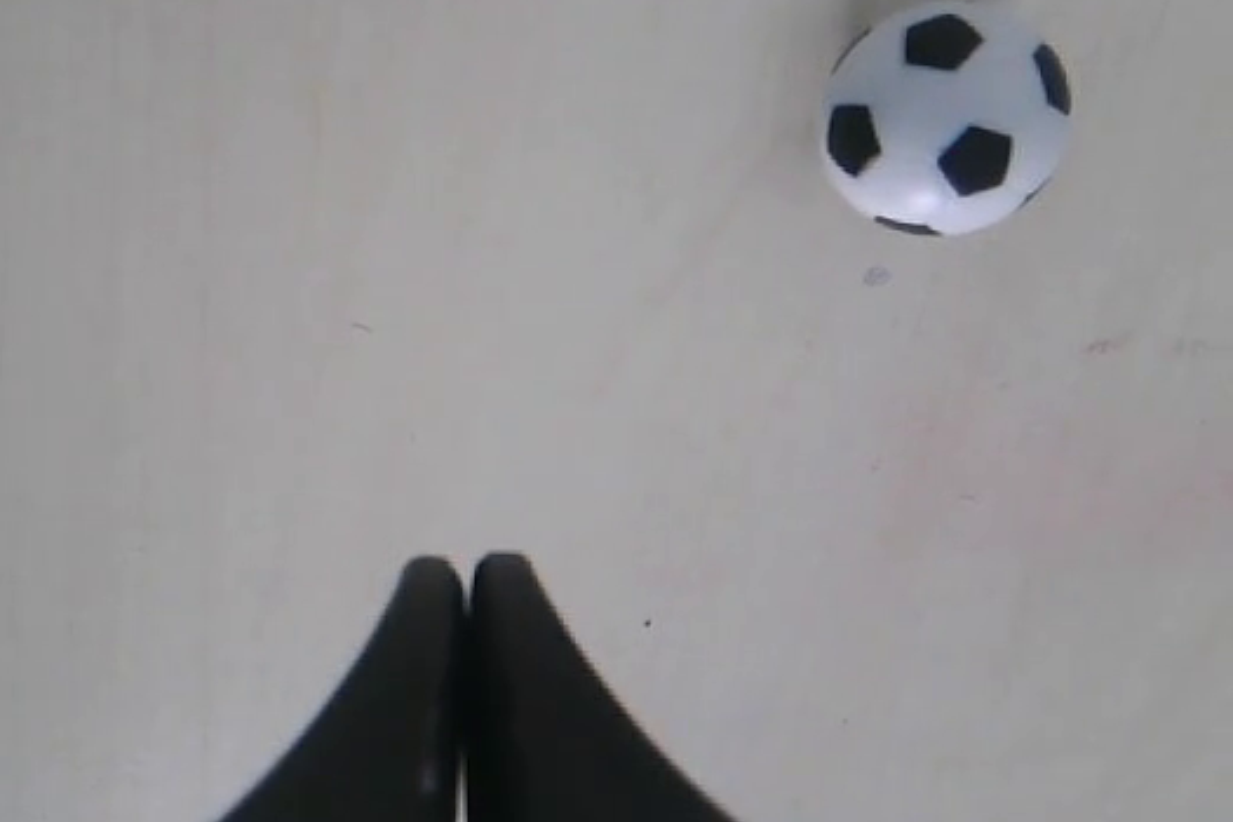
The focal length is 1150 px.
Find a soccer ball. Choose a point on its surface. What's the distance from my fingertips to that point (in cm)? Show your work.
Where the fingertips would meet: at (473, 641), depth ≈ 12.0 cm
Soccer ball: at (947, 99), depth ≈ 16.3 cm
Forward = object depth − fingertip depth = 16.3 − 12.0 = 4.3 cm
Right of the fingertips ≈ 6.6 cm
Down from the fingertips ≈ -6.5 cm
Total distance = √(forward² + right² + down²) = √(4.3² + 6.6² + (-6.5)²) = 10.2 cm
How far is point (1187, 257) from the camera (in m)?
0.221
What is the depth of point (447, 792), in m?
0.076
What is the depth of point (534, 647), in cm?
9.6
